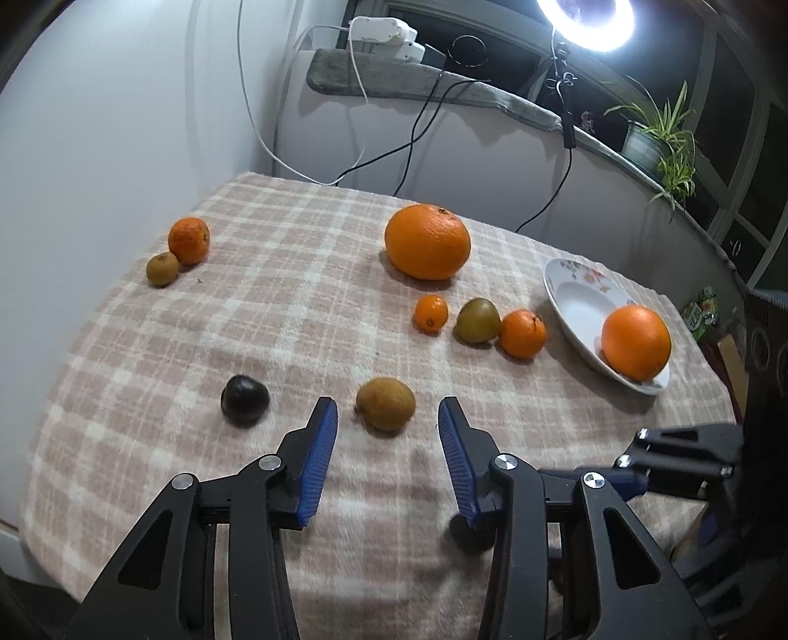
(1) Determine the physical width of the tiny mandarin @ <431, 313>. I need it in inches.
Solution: 1.0 inches.
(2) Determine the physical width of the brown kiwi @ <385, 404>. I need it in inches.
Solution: 1.2 inches.
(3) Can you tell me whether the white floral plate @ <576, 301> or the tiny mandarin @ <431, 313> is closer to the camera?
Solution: The tiny mandarin.
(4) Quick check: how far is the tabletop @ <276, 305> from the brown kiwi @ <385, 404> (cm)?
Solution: 10.6 centimeters.
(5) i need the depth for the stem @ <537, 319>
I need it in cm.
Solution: 20.8 centimeters.
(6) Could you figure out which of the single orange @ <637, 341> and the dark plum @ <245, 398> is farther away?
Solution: The single orange.
